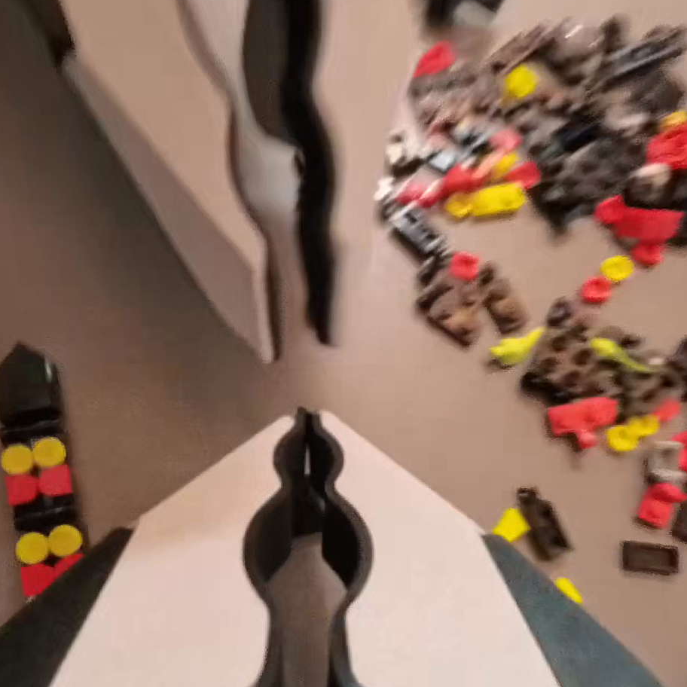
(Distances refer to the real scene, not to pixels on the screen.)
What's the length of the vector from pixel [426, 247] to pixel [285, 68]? 8.0 centimetres.
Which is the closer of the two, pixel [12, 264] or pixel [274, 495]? Pixel [274, 495].
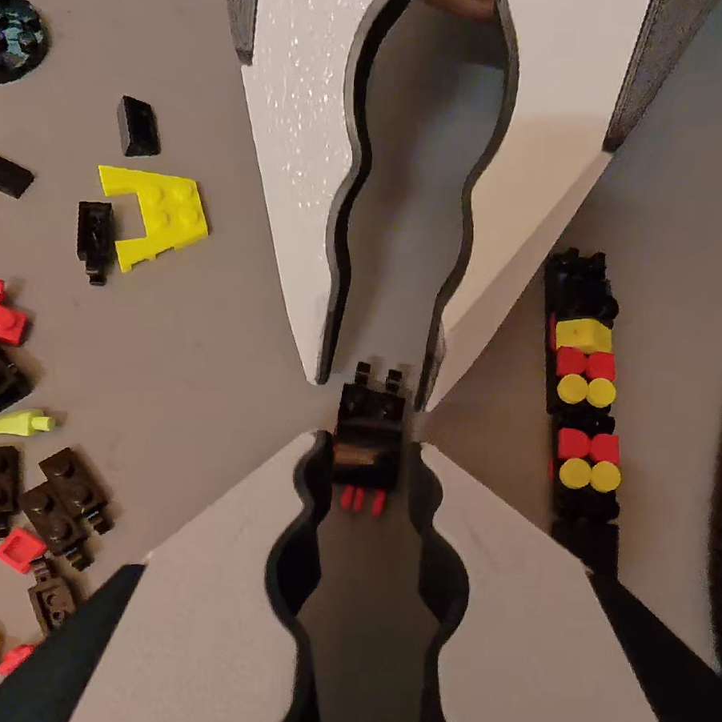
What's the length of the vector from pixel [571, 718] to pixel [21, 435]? 14.1 centimetres.
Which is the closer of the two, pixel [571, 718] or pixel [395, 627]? Pixel [571, 718].
